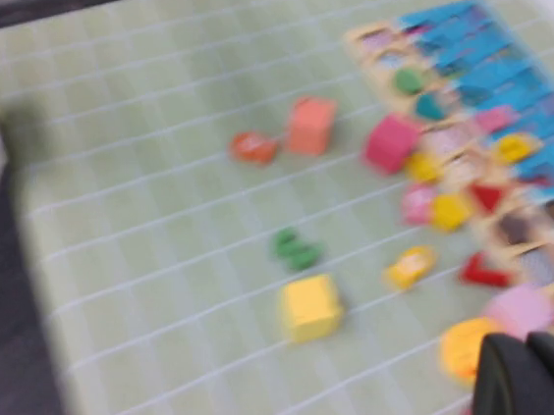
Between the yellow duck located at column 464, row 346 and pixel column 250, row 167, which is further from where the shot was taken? Pixel column 250, row 167.
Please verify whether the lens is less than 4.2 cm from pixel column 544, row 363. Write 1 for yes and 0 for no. 0
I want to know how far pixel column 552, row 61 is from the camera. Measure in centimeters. Approx. 65.8 cm.
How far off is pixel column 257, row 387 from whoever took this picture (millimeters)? Approx. 430 mm.
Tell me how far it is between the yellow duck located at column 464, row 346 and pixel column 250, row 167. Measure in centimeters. Approx. 23.5 cm.
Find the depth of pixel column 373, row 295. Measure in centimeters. Approx. 47.6 cm.
